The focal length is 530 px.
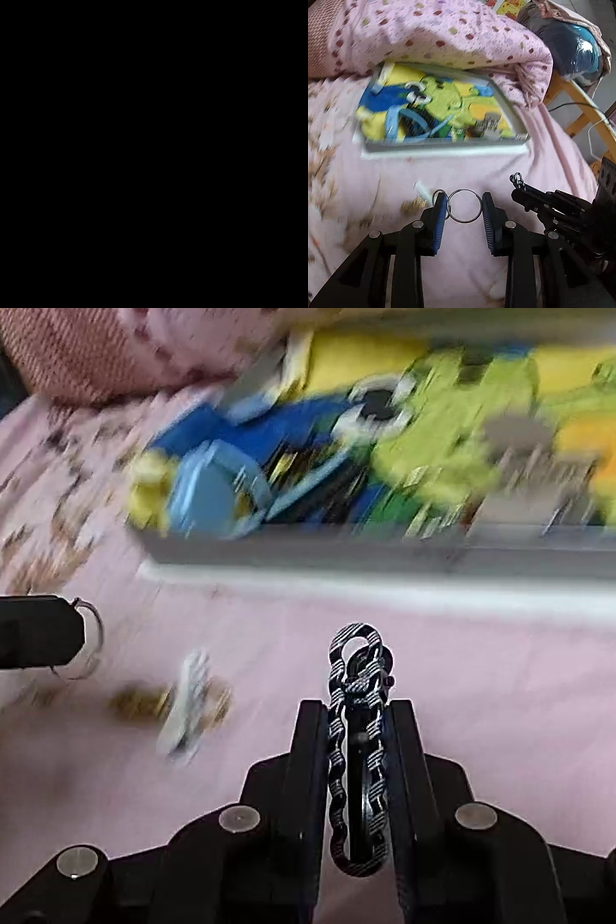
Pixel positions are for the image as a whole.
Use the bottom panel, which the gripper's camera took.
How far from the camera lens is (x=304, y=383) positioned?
0.392 m

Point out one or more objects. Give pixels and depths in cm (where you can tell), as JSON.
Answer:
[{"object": "ring", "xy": [93, 633]}, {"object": "white tray", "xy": [448, 556], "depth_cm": 21.1}]

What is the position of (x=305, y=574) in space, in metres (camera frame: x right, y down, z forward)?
(-0.002, -0.020, 0.256)

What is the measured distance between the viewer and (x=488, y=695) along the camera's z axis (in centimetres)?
18.3

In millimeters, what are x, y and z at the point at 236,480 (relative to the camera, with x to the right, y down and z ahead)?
(-41, -76, 288)

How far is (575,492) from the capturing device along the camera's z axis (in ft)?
0.594

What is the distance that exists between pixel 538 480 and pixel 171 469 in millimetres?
222

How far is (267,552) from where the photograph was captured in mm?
253

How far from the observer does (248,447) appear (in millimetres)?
362

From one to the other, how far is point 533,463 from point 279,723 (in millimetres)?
144

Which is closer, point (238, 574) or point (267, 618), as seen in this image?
point (267, 618)

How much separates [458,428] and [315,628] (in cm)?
16.3

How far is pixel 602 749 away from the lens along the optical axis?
153 millimetres

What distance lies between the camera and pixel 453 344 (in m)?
0.362

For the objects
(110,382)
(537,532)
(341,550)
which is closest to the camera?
(537,532)

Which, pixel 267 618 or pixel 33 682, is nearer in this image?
pixel 267 618

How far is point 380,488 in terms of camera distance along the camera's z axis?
285mm

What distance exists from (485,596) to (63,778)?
0.206 meters
